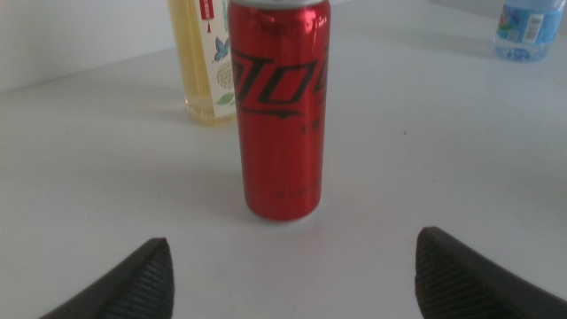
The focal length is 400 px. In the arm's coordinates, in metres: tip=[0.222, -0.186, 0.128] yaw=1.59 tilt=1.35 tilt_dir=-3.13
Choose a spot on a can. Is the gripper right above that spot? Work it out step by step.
Can: at (280, 111)
Spot straight below the gripper: below the image
Offset right in the image ≈ -0.004 m
Offset up in the image ≈ 0.115 m
Image right, in the arm's axes = (cos(yaw), sin(yaw)) = (cos(1.59), sin(1.59)) = (-0.019, 1.000)
Image up, in the arm's axes = (-sin(yaw), cos(yaw)) = (-1.000, -0.019)
Move = offset right * image right + offset up * image up = -0.004 * (-0.019, 1.000) + 0.115 * (-1.000, -0.019) = (-0.115, -0.006) m
New position = tip + move = (0.222, -0.186) + (-0.115, -0.006) = (0.107, -0.192) m
Distance to move = sqrt((-0.115)^2 + (-0.006)^2) = 0.115 m
Lined up (within 0.02 m)? 0.115 >= 0.02, so no
